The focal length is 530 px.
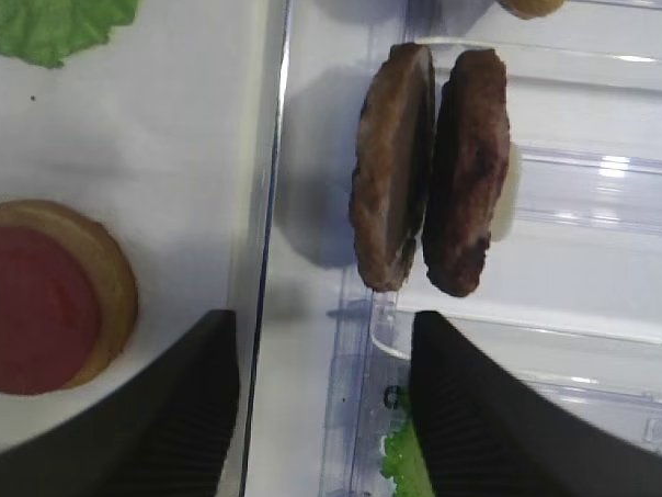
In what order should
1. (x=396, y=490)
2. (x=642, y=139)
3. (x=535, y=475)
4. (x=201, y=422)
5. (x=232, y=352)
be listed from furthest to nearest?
(x=396, y=490)
(x=642, y=139)
(x=232, y=352)
(x=201, y=422)
(x=535, y=475)

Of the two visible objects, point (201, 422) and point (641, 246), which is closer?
point (201, 422)

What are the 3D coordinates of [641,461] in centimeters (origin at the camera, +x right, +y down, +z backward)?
(3.6, 2.5, -6.3)

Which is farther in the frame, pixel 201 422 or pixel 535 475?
pixel 201 422

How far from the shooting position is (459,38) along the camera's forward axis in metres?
0.249

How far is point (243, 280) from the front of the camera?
274 millimetres

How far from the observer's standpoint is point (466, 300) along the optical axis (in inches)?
10.70

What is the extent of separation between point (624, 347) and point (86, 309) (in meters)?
0.263

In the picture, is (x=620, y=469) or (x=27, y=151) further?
(x=27, y=151)

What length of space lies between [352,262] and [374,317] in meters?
0.031

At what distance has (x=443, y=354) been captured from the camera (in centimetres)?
9.6

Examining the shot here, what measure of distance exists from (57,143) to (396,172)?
0.608 feet

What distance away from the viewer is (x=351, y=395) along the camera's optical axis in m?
0.285

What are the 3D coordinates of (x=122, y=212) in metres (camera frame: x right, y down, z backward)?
(-0.105, -0.018, -0.270)

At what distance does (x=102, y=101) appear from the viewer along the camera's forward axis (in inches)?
10.33

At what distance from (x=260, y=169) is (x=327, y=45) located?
0.068 metres

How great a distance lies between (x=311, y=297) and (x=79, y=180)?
0.430ft

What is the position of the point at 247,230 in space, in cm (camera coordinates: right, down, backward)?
(-4.2, -0.9, -26.9)

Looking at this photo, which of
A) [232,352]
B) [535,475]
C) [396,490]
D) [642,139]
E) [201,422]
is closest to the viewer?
[535,475]

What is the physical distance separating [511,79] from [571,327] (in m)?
0.125

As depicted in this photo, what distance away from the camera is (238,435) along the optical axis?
0.288 meters

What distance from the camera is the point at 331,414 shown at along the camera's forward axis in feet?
0.945

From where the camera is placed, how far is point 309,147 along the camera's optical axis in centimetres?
26.3
